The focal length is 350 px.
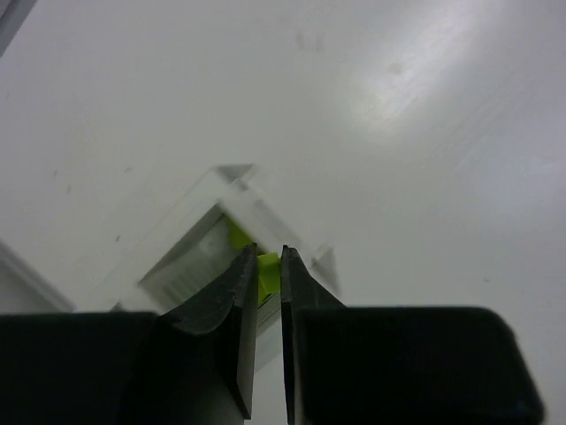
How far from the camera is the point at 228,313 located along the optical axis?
0.259ft

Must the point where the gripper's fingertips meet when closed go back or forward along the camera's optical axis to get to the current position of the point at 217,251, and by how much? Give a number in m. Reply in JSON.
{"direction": "forward", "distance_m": 0.165}

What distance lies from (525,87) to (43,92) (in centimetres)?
44.1

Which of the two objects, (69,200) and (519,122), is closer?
(519,122)

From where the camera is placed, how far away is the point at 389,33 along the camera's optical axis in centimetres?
29.4

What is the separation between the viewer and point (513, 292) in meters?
0.312

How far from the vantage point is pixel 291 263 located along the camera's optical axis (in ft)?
0.401

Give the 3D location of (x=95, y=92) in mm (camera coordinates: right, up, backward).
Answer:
(-183, 115, -329)

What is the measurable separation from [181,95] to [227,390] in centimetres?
30.2

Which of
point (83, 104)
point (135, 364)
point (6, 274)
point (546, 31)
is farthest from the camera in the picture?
point (6, 274)

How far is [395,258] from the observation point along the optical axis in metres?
0.319

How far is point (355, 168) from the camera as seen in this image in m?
0.313

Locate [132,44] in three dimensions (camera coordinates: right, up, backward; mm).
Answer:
(-143, 156, -319)

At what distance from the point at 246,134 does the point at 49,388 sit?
0.994ft

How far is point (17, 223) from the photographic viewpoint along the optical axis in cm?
35.9

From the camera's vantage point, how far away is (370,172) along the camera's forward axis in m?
0.311

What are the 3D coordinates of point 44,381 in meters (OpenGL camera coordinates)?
(-0.021, -0.015, -0.030)

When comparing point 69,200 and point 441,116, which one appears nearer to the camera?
point 441,116

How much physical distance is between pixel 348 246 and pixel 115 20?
30.0cm

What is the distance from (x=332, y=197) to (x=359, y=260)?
0.064 metres

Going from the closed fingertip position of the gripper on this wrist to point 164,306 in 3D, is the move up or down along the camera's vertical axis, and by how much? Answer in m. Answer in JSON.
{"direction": "down", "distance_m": 0.041}

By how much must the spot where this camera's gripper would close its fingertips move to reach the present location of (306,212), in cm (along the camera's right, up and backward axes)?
(2.5, 1.9, -17.3)

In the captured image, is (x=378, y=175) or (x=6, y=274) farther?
(x=6, y=274)

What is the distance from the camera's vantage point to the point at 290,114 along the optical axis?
1.024 feet

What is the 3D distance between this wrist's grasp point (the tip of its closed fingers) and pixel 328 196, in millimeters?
178

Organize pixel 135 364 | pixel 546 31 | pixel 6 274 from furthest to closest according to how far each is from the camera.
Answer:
pixel 6 274, pixel 546 31, pixel 135 364
